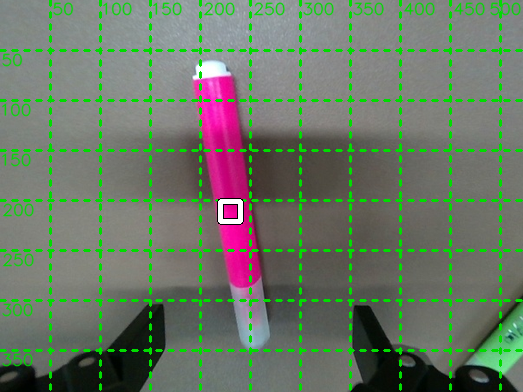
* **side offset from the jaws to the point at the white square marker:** 0.011 metres left
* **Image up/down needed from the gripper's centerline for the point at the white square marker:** up
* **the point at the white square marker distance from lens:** 0.143 metres
